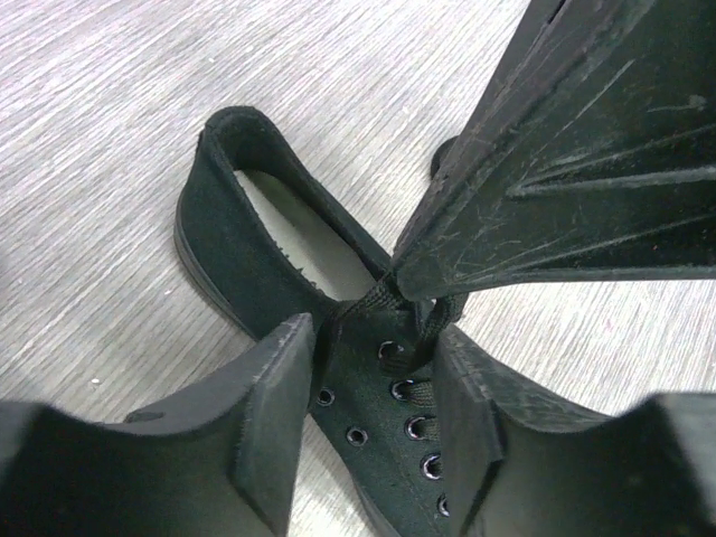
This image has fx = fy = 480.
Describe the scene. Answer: A lace-up shoe rests on a light surface with a fine streaked grain, seen from above. Two dark gripper fingers reach in from the bottom of the view, and a large dark ribbed object, perhaps part of another gripper, extends in from the upper right near the laces.
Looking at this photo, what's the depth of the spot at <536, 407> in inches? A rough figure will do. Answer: About 3 in.
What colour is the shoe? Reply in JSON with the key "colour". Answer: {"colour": "black"}
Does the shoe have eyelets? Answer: Yes, the shoe has metal-rimmed eyelets.
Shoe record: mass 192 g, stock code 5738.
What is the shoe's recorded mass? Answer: The shoe's recorded mass is 192 g.
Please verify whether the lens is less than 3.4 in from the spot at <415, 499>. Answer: no
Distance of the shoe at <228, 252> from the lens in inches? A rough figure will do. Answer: I'd estimate 7 in.
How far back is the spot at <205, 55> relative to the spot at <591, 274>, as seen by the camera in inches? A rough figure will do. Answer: Roughly 6 in farther from the camera.
